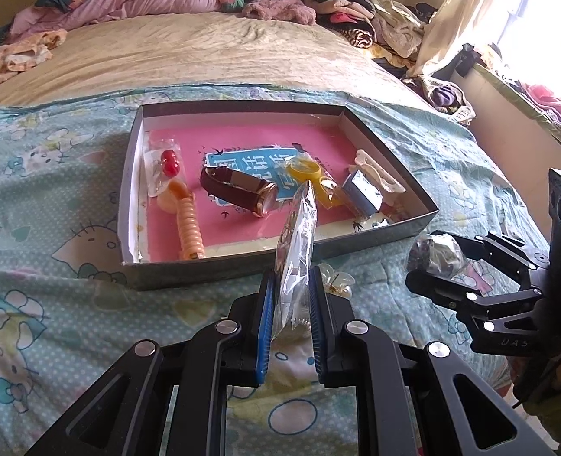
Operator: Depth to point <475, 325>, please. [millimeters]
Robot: Somewhere near 117mm.
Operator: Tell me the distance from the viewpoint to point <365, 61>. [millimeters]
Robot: Roughly 836mm from the viewpoint.
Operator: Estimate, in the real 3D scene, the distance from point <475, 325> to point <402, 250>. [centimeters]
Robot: Looks like 15.7cm.
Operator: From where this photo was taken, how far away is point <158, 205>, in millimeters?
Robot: I'd say 225mm.
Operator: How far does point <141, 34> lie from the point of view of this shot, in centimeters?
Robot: It's 63.3cm away.
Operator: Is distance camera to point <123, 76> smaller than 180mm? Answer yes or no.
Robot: No.
